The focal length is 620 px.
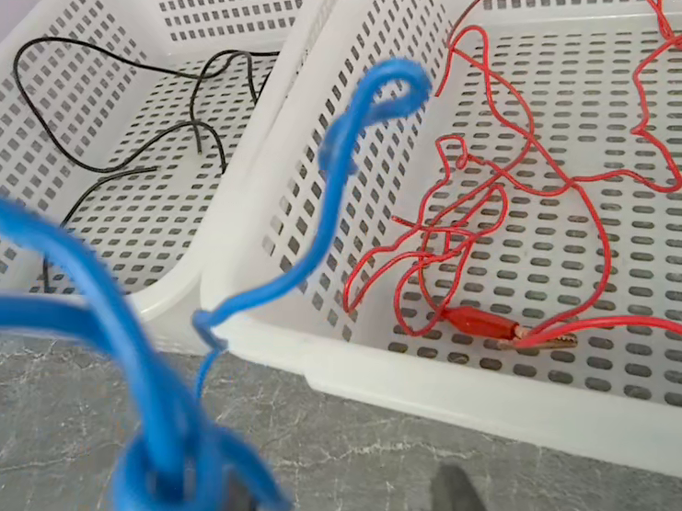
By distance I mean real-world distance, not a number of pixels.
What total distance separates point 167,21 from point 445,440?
0.425 meters

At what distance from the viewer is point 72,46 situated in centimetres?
49.3

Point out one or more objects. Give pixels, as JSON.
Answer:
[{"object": "red cable", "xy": [477, 328]}]

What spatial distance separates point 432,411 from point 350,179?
0.158m

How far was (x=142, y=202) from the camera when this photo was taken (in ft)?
1.495

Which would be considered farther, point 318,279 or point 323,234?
point 318,279

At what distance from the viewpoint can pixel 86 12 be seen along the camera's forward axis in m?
0.506

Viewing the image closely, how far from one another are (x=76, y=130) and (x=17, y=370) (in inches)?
7.16

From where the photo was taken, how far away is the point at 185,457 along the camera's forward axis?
0.085 metres

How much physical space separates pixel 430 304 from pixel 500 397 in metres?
0.139

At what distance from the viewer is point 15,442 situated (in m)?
0.379

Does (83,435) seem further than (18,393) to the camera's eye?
No

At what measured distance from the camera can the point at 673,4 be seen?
39.3cm

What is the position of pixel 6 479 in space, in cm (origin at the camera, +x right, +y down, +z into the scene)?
(-18.5, 11.2, 36.7)

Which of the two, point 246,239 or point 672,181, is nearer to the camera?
point 246,239

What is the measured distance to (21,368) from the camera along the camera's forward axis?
1.343ft

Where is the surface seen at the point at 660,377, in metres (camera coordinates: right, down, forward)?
(0.138, 0.047, 0.280)

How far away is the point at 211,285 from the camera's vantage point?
25.4 cm
